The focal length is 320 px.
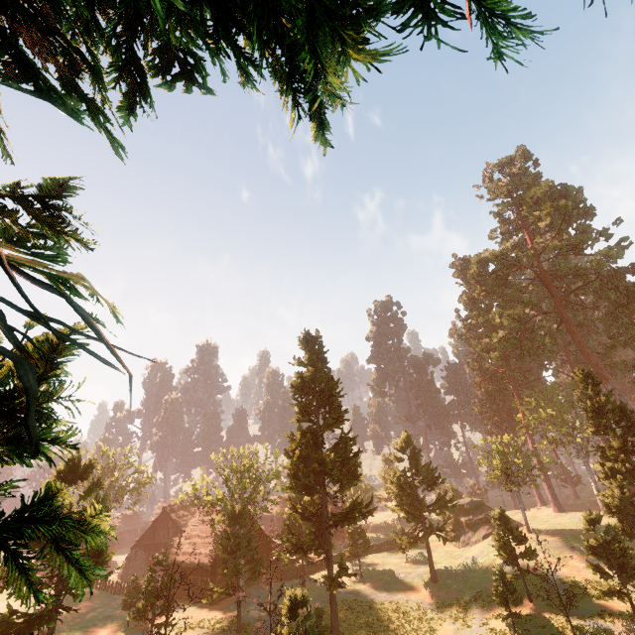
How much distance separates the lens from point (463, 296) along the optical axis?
5531 centimetres

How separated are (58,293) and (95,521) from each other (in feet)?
6.76

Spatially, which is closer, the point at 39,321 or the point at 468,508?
the point at 39,321

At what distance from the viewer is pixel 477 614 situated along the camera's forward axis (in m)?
24.9

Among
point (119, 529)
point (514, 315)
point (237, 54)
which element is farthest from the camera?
point (119, 529)

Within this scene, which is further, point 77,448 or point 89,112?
point 89,112

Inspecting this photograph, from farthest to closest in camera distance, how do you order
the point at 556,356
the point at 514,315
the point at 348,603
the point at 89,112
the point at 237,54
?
1. the point at 556,356
2. the point at 514,315
3. the point at 348,603
4. the point at 89,112
5. the point at 237,54

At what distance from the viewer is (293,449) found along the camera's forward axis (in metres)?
26.7

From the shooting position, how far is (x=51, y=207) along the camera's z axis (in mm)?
3039

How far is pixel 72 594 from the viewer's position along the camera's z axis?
18.1m

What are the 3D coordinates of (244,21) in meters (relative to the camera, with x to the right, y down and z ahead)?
(-0.86, -3.49, 3.74)

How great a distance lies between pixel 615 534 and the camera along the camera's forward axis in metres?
21.1

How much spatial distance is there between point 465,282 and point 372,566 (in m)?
46.6

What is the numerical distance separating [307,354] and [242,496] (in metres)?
16.9

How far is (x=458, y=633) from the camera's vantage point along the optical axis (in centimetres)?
2362

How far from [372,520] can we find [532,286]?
54.8 meters

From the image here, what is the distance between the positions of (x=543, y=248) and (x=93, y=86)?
62583mm

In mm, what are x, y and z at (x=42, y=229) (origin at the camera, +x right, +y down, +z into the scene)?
(-3398, -1084, 3918)

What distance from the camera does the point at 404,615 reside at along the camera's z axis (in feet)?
87.7

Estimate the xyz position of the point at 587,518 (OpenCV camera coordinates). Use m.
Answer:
(18.19, 13.52, 21.36)

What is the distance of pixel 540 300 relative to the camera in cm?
5441

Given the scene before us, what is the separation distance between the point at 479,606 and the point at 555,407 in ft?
94.2

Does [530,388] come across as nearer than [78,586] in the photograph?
No
